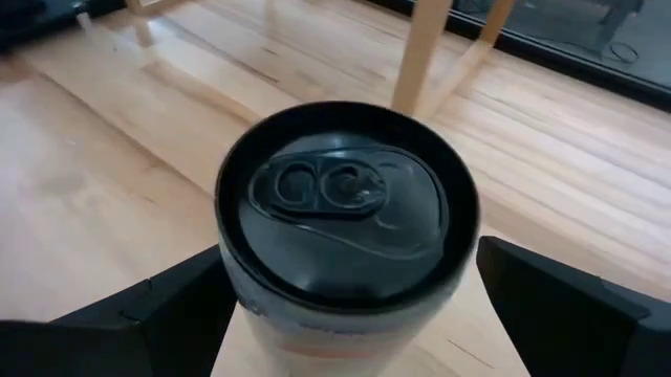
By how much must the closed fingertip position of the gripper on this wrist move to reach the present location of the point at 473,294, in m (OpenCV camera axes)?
(0.082, 0.051, 0.113)

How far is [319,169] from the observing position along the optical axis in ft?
0.304

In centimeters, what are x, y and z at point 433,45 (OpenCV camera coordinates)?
(6.7, -9.5, 22.3)

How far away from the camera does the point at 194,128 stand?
30.6cm

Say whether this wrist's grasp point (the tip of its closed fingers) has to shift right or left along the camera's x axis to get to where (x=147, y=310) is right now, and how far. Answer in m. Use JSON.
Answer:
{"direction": "left", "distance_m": 0.044}

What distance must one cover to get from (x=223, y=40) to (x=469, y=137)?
0.988 feet

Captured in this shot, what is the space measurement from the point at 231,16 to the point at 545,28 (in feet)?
8.843

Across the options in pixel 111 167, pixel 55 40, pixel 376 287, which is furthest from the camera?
pixel 55 40

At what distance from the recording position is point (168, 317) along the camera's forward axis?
67 millimetres

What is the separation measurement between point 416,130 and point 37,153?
0.319 m

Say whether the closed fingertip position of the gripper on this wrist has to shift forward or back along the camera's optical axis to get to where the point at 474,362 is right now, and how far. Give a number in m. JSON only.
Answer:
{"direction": "forward", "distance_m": 0.086}

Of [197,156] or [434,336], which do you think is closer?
[434,336]

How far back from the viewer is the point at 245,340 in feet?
0.640

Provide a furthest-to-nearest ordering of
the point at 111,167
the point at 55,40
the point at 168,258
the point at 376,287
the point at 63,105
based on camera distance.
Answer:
1. the point at 55,40
2. the point at 63,105
3. the point at 111,167
4. the point at 168,258
5. the point at 376,287

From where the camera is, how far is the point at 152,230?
0.777ft

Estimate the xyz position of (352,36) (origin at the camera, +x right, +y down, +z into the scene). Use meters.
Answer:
(0.026, -0.196, 0.431)

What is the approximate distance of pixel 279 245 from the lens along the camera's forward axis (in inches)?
3.28

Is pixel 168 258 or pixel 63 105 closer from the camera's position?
pixel 168 258

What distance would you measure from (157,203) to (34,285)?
85 mm

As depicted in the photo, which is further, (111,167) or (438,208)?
(111,167)

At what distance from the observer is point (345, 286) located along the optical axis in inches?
3.03

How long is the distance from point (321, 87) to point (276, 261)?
30.3 centimetres

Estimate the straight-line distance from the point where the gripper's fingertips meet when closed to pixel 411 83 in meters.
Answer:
0.178

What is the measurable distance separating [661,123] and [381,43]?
0.318 metres

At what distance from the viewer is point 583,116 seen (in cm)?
35.8

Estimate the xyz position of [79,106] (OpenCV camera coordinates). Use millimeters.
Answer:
(-236, -78, 313)

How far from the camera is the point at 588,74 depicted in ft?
1.309
